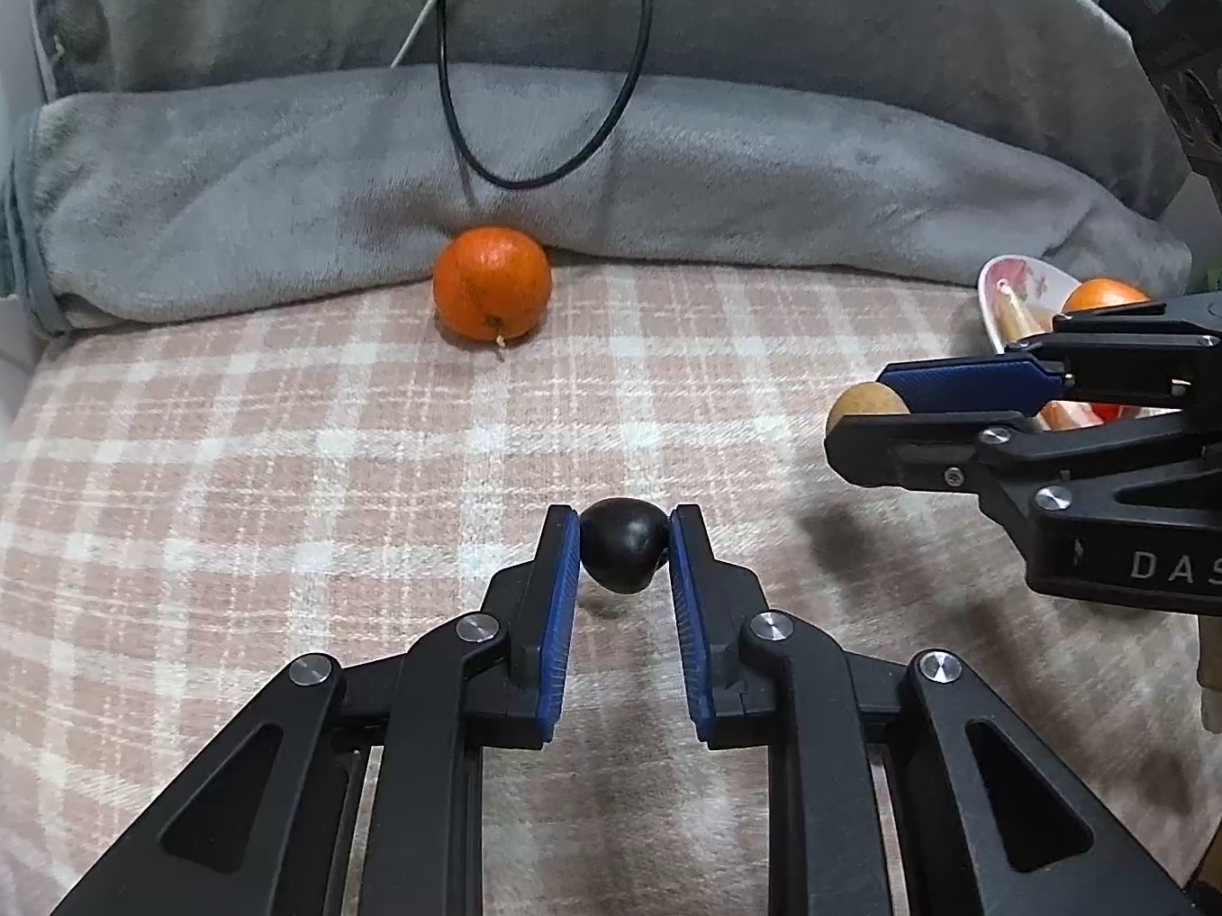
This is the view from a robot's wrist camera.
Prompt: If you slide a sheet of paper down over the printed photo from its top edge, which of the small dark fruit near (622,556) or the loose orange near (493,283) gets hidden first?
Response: the loose orange

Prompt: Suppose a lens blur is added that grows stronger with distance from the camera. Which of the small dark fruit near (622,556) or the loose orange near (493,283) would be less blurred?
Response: the small dark fruit

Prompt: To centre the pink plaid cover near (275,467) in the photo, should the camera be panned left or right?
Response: left

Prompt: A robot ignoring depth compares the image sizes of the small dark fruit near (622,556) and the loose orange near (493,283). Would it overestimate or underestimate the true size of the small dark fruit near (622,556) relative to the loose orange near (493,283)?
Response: overestimate

